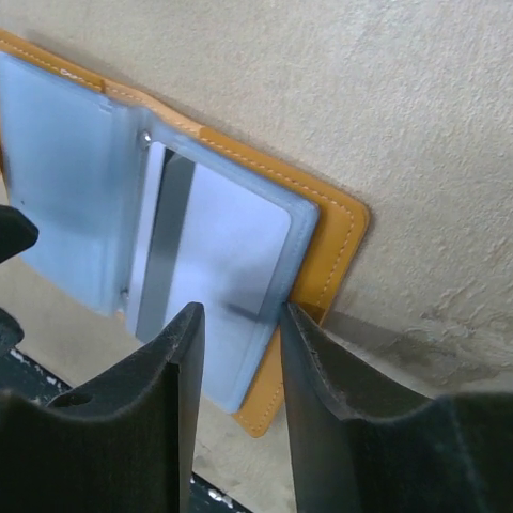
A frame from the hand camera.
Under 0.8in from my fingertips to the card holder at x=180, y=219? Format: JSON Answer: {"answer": false}
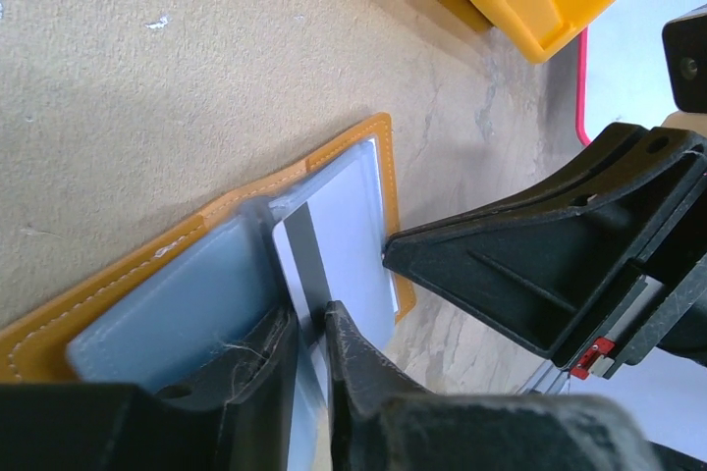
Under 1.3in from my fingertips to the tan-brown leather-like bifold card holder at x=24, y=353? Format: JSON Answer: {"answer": false}
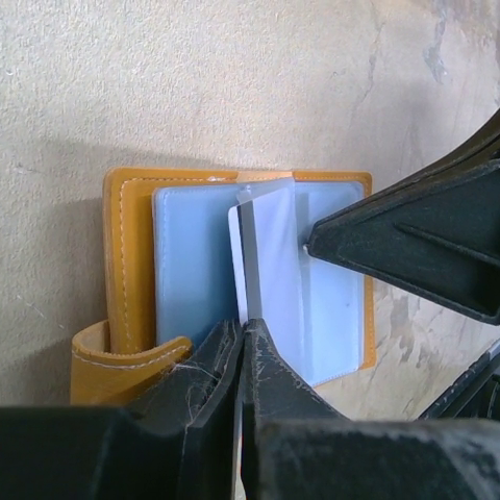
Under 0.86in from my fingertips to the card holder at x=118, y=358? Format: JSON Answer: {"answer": false}
